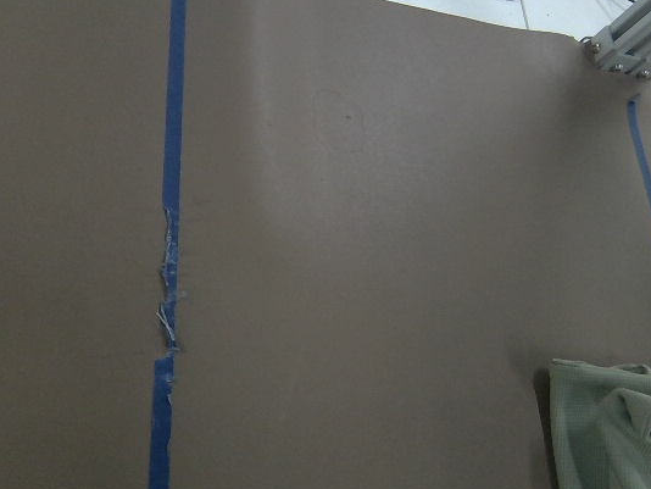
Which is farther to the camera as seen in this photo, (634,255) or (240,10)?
(634,255)

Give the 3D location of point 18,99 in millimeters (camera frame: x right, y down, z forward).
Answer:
(-179, -85, 330)

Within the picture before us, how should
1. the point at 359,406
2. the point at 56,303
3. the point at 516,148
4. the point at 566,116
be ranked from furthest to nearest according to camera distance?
the point at 566,116, the point at 516,148, the point at 359,406, the point at 56,303

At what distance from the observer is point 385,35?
442 millimetres

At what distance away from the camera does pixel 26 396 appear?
11.04 inches

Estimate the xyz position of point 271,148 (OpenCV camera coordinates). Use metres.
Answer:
(-0.036, -0.064, 0.374)

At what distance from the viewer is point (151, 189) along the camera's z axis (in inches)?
13.30

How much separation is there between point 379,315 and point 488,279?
3.49 inches

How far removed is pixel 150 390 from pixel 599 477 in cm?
28.4

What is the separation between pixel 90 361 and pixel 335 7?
1.013ft

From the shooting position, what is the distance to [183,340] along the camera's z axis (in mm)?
314

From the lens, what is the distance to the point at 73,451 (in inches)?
10.95

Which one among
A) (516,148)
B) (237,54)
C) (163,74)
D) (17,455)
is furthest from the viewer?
(516,148)

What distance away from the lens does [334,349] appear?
0.340m

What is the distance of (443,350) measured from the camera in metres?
0.363

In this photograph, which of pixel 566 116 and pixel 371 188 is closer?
pixel 371 188

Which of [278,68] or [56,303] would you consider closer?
[56,303]

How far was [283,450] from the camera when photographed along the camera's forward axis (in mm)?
310

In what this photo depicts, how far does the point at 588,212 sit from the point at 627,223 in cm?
3.9

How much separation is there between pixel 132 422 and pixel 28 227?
119 millimetres

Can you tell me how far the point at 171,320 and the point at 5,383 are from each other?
8.4 centimetres

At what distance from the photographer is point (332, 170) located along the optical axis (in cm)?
38.3

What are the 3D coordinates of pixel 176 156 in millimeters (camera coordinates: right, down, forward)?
(-92, -54, 350)
